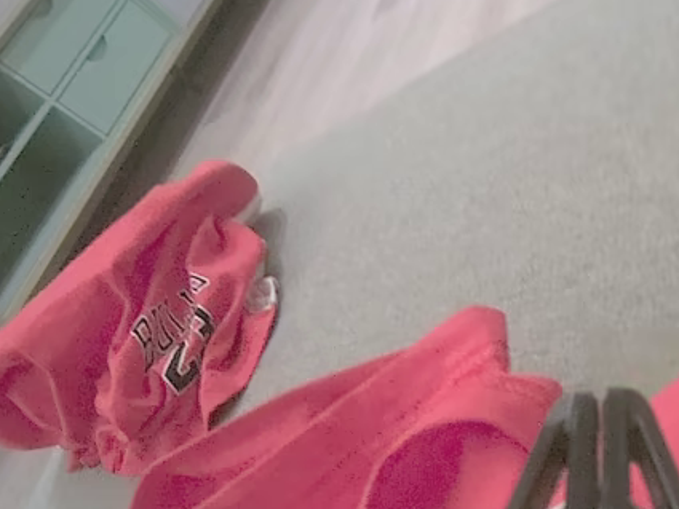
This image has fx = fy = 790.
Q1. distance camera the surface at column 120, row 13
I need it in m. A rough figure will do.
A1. 2.5 meters

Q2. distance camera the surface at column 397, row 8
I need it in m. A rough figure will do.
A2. 1.9 meters

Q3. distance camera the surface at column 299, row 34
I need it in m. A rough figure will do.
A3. 2.3 meters

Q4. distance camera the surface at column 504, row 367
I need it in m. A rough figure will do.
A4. 0.2 meters

